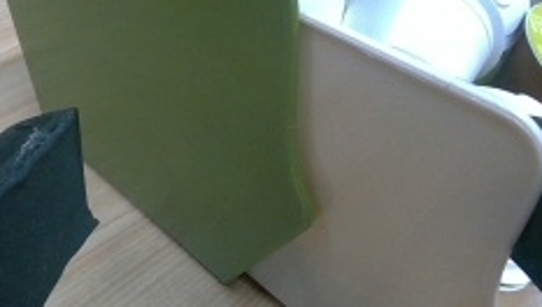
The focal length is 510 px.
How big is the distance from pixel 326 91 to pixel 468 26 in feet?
0.261

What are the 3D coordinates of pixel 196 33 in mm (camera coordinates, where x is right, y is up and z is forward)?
(-17, 28, 115)

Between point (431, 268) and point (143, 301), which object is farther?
point (143, 301)

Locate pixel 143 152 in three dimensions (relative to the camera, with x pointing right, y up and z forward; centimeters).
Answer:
(-4.3, 0.0, 16.8)

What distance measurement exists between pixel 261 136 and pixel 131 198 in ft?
0.328

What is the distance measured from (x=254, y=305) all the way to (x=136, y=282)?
0.043m

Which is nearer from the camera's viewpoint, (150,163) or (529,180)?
(529,180)

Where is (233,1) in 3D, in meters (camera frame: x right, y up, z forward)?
(-0.008, 0.031, 0.101)

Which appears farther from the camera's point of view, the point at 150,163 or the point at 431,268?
the point at 150,163

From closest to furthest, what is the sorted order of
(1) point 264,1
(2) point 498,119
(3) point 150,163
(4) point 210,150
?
(2) point 498,119, (1) point 264,1, (4) point 210,150, (3) point 150,163

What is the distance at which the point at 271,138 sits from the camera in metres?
0.116

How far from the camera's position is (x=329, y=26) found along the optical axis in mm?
81

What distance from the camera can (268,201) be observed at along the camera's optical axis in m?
0.131

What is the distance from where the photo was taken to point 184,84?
0.425ft

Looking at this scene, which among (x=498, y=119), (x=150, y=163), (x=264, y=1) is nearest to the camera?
(x=498, y=119)

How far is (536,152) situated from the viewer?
0.236ft

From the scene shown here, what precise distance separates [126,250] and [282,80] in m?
0.117

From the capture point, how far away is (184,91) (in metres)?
0.131

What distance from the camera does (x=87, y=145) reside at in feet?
0.667

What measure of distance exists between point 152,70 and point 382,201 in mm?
75

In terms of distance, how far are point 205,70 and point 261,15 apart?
0.090 ft

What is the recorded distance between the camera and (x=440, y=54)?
0.458 ft

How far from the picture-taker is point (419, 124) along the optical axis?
8.0 cm
